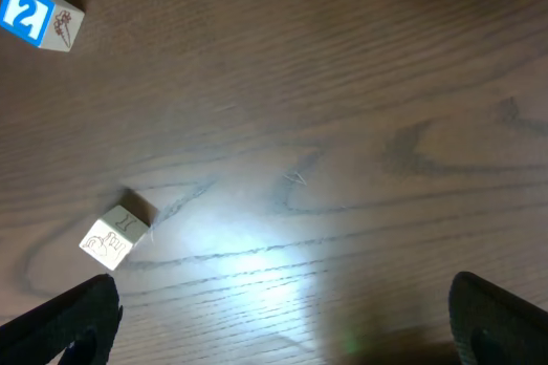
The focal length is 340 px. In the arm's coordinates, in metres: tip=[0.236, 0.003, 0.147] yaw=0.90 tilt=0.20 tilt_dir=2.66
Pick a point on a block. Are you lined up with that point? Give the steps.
Block: pixel (38, 17)
Going straight down, the gripper lands at: (288, 173)
Gap right in the picture ≈ -0.152 m
Gap up in the picture ≈ 0.101 m
Picture right, in the arm's axes = (cos(yaw), sin(yaw)) = (cos(0.90), sin(0.90)) = (0.622, 0.783)
Picture up, in the arm's axes = (-sin(yaw), cos(yaw)) = (-0.783, 0.622)
Move = gap right × picture right + gap up × picture up = -0.152 × (0.622, 0.783) + 0.101 × (-0.783, 0.622) = (-0.174, -0.056) m
New position = tip + move = (0.236, 0.003) + (-0.174, -0.056) = (0.062, -0.053) m
Length of the move = √((-0.174)² + (-0.056)²) = 0.183 m
Lined up (within 0.02 m)? 0.183 ≥ 0.02, so no
